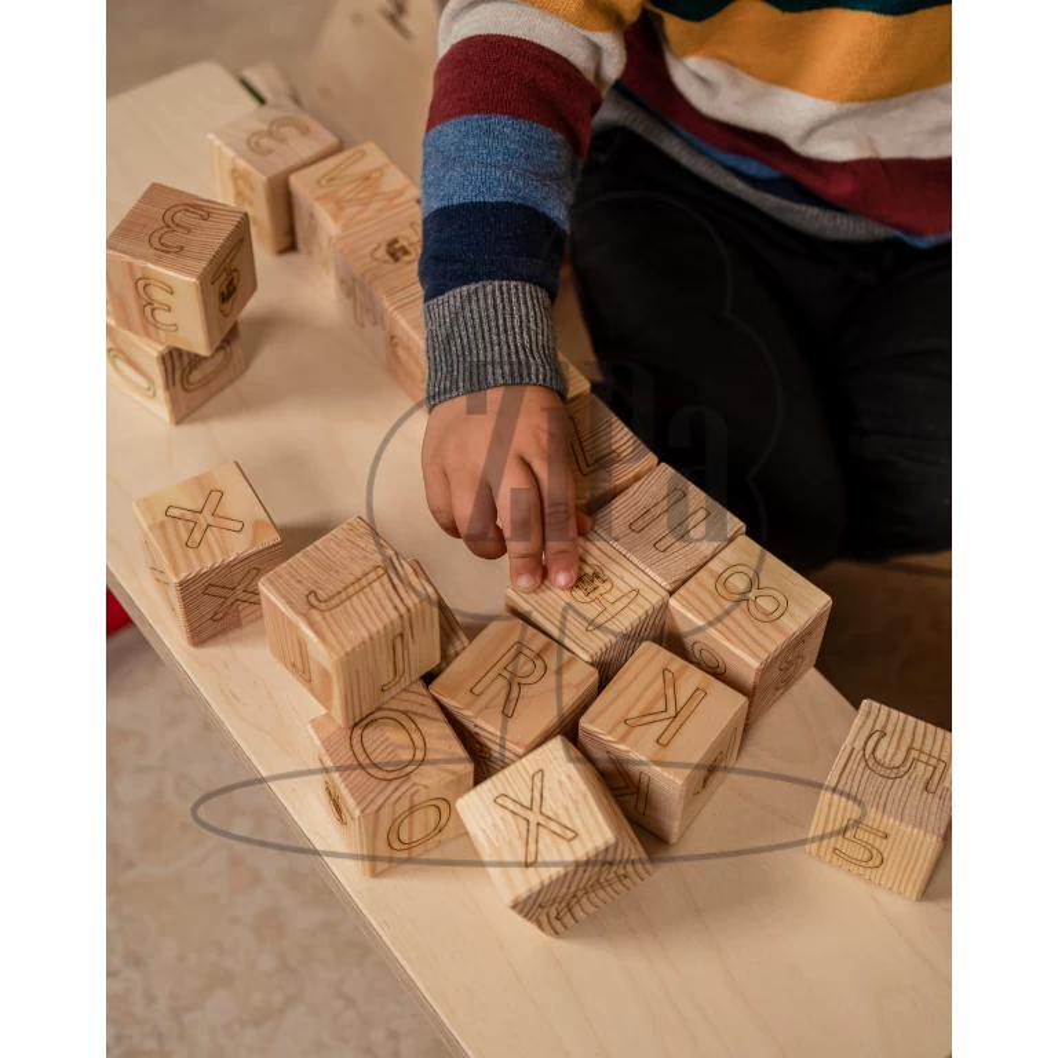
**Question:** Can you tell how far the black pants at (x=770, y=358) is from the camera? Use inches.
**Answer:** ~34.1 inches.

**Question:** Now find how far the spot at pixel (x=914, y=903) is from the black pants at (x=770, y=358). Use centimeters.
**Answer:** ~30.4 centimeters.

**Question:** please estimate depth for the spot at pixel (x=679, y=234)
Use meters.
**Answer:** ~0.867 meters.

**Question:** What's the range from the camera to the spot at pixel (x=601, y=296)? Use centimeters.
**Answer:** ~86.2 centimeters.

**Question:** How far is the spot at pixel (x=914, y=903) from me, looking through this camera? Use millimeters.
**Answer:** ~672 millimeters.

